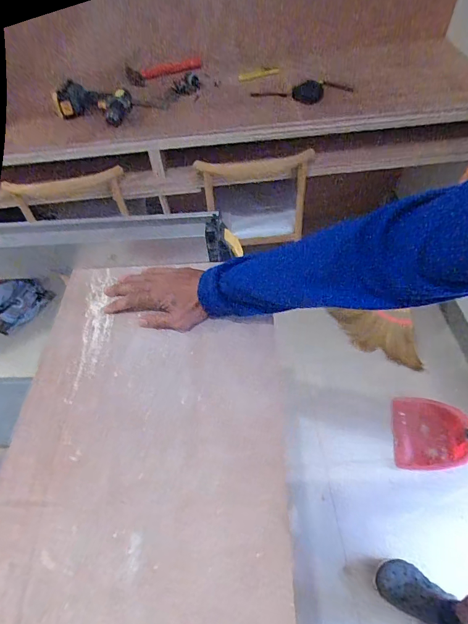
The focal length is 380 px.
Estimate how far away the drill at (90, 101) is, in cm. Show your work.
Edge pixels: (53, 94), (132, 108)
Physical span across the view ≈ 23.3 cm
Span in the image = √((132 - 53)² + (108 - 94)²) = 80 px
Distance = focal length · physical span / span in the image = 380 · 23.3 / 80 = 110.7 cm
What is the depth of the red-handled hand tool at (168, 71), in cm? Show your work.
Edge pixels: (125, 77), (201, 68)
Physical span across the view ≈ 23.4 cm
Span in the image = √((201 - 125)² + (77 - 68)²) = 77 px
Distance = focal length · physical span / span in the image = 380 · 23.4 / 77 = 115.5 cm
